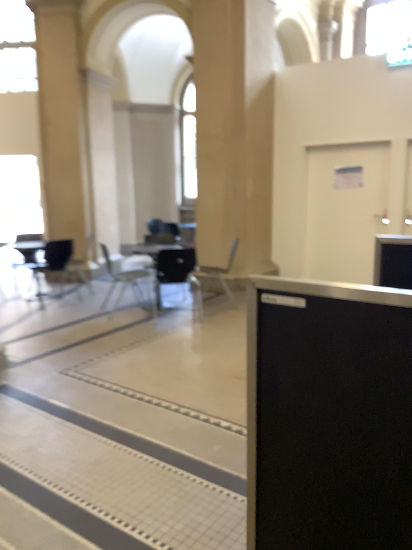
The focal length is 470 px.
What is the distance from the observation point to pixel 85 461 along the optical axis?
2.44 m

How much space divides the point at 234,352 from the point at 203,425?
1284 mm

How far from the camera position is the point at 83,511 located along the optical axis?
2.07 meters

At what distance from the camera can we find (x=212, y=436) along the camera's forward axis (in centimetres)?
267

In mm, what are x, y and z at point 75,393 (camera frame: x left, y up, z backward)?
(925, -840, -3270)

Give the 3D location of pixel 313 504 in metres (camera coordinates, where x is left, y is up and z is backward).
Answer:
(-0.28, -0.61, -1.22)

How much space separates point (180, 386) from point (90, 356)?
103 centimetres

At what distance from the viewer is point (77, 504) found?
2.12 metres

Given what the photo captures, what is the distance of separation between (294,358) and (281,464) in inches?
12.0

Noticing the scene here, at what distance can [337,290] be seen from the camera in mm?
1089

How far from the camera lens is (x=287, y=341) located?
1.19 m

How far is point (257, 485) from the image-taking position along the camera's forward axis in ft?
4.31

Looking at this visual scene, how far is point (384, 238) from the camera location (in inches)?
84.9

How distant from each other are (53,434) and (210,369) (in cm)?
133

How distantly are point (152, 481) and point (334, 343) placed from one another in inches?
60.7

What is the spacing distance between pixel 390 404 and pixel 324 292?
292 millimetres

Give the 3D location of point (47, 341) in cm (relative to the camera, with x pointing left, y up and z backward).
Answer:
(148, -63, -432)

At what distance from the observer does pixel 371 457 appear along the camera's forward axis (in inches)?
43.5
